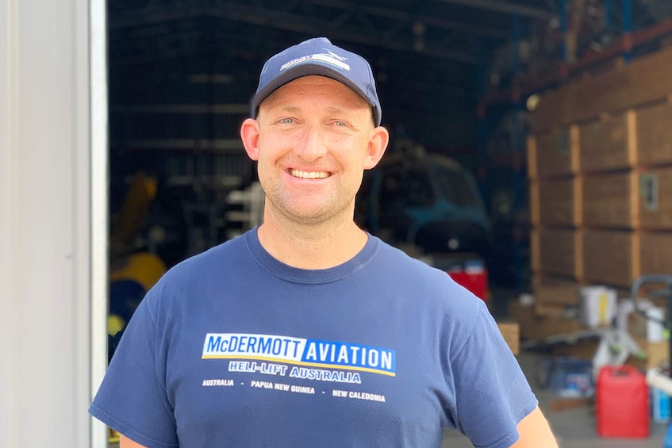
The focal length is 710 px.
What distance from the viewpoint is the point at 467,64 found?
1969 centimetres

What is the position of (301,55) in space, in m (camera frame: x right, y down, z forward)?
(-0.07, -0.36, 1.52)

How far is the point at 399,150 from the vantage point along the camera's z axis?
14.0 meters

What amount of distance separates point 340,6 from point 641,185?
9959 mm

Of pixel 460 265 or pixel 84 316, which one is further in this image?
pixel 460 265

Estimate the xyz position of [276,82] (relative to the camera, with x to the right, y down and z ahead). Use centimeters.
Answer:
(-12, -30, 149)

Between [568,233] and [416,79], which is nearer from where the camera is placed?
[568,233]

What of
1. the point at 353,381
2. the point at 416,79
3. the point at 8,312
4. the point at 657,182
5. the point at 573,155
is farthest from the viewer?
the point at 416,79

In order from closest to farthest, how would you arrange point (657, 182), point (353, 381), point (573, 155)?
point (353, 381) < point (657, 182) < point (573, 155)

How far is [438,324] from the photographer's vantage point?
1.47m

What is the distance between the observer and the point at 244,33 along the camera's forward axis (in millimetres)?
19690

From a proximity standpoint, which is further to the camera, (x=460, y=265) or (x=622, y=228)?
(x=460, y=265)

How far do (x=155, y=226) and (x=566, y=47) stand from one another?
6.66 meters

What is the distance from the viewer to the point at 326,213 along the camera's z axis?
1496mm

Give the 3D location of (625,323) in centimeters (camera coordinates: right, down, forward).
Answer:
(243, 83, 600)

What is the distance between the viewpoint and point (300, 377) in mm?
1410

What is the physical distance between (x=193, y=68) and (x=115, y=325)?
65.9 feet

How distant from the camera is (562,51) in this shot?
10335mm

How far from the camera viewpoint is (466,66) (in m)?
19.8

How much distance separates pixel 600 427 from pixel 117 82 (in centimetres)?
1822

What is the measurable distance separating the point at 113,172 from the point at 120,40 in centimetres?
344

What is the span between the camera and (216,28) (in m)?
19.1

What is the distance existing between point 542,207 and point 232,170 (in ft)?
44.1
